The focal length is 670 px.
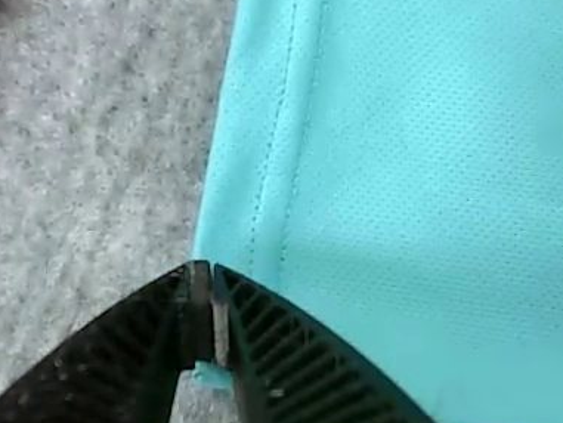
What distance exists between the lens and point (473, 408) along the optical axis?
5.52 inches

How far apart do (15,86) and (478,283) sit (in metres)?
0.108

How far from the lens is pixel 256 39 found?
14.2cm

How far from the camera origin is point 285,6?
0.143 meters

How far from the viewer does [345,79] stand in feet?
0.470

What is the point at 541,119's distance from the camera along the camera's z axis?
0.479ft

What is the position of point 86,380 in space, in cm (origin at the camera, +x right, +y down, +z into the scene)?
(-2.7, 2.4, 9.4)

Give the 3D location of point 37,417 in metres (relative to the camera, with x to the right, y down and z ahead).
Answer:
(-0.031, 0.027, 0.087)

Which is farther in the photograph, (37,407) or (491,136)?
(491,136)

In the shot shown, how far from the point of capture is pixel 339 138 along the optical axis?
141mm

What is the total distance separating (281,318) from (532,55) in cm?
8.2

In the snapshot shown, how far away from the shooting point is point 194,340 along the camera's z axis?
11.7 cm

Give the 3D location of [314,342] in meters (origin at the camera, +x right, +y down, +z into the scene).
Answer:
(0.005, 0.020, 0.104)

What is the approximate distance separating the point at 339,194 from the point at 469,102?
0.113 feet

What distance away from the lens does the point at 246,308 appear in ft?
0.374

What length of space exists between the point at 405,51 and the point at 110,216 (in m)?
0.074

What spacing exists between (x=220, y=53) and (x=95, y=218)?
46 millimetres

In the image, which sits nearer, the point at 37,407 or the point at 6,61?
the point at 37,407

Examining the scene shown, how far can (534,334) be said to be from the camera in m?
0.142

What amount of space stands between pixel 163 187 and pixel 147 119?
16mm
